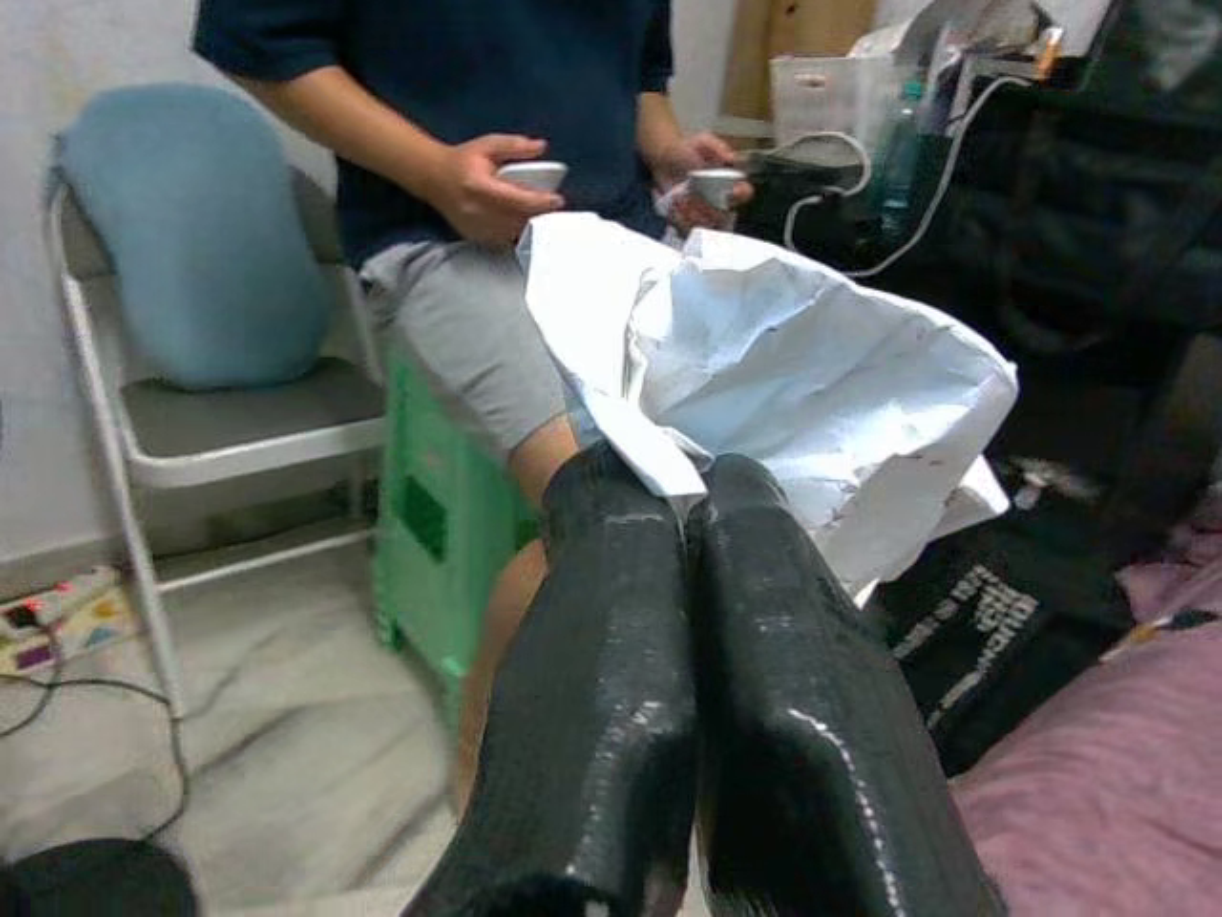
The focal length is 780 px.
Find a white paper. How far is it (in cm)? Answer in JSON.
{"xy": [722, 344], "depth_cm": 10.7}
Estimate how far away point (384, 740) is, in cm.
105.1
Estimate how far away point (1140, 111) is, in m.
0.801
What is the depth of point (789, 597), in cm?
6.4
